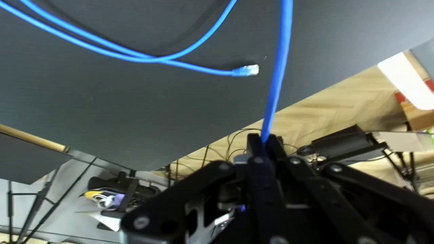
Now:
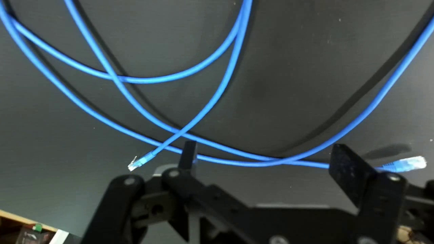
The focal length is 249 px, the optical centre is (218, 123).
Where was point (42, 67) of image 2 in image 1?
out of view
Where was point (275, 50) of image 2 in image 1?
out of view
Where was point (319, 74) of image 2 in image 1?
out of view
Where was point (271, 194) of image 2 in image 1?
[154, 89]
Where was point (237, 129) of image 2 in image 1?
[115, 24]
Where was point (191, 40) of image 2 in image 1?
out of view
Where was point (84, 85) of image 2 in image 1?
out of view
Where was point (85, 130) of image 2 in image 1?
out of view
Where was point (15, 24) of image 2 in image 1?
out of view
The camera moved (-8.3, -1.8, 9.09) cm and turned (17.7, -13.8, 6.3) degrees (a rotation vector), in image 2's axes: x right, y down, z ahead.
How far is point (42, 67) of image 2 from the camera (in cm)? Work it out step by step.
Match in image 1: out of view, so can't triangulate
Estimated depth ≈ 25.5 cm
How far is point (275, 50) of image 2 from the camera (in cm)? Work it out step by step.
Match in image 1: out of view, so can't triangulate
Estimated depth ≈ 23.4 cm
